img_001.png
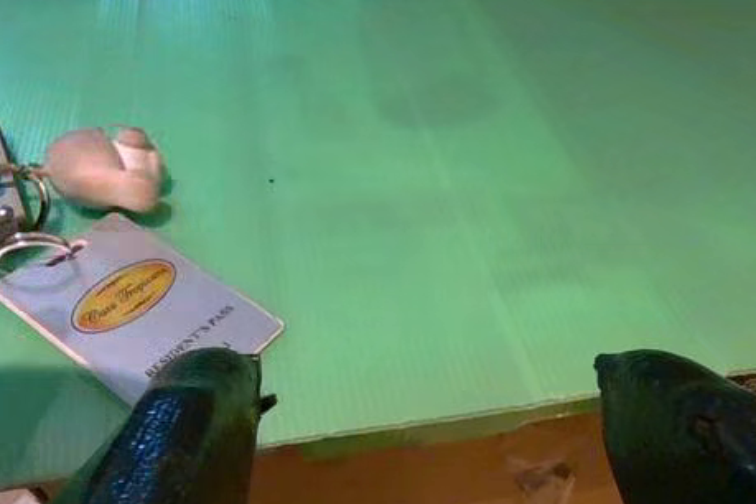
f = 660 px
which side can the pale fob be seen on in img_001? left
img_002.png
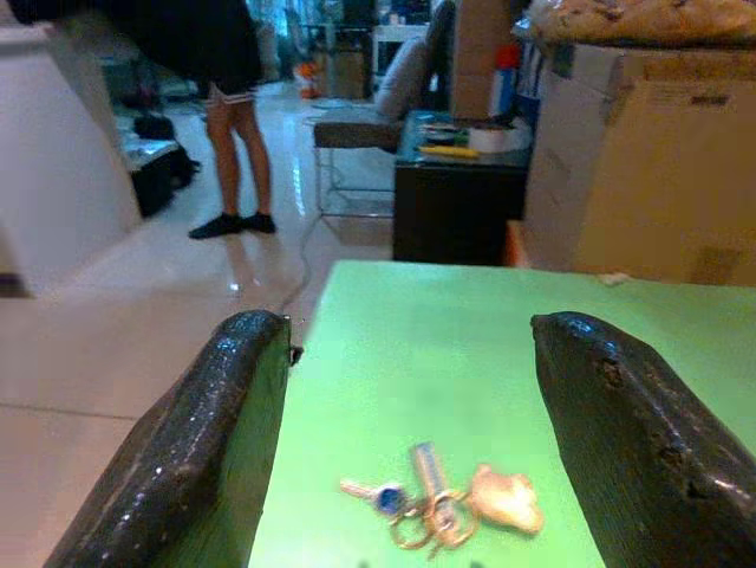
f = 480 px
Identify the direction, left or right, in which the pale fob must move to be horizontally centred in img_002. left
